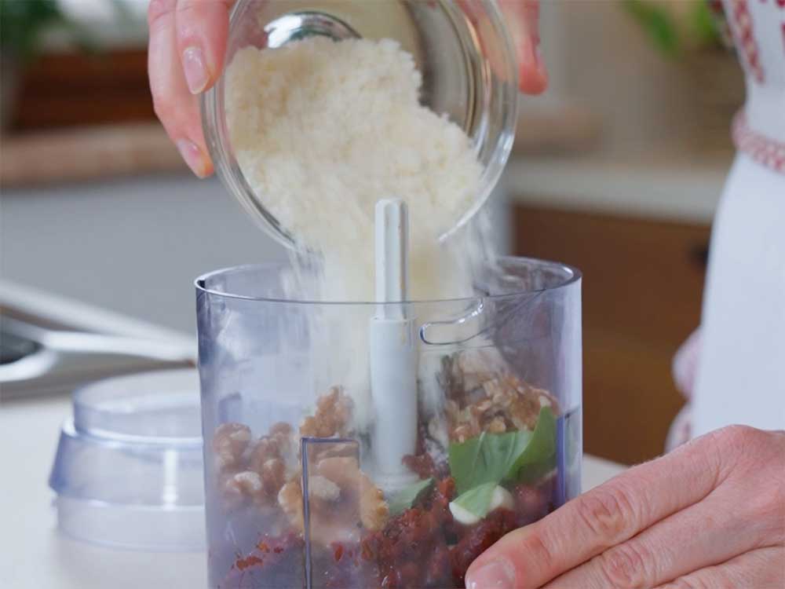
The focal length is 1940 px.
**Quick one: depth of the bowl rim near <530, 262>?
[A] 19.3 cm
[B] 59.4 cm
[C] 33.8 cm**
B

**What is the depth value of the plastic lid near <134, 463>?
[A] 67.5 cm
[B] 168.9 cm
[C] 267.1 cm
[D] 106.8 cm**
A

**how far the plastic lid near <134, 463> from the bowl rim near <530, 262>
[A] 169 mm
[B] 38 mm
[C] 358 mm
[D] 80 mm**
A

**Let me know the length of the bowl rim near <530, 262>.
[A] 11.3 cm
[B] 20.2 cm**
A

